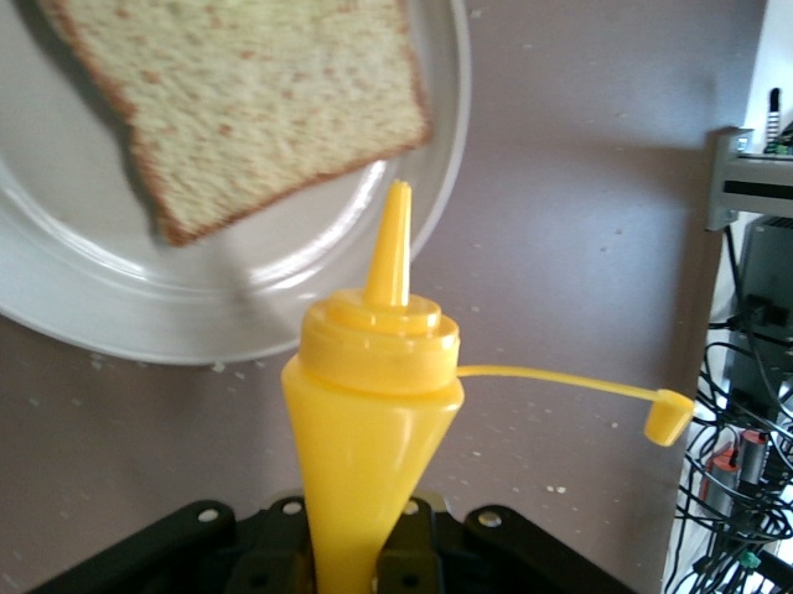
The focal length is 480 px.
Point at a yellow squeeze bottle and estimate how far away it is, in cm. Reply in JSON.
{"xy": [373, 389], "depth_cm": 10.1}
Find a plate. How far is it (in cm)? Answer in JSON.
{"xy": [92, 279], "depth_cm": 16.2}
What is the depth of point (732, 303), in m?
0.500
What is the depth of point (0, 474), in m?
0.175
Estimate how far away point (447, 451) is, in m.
0.312
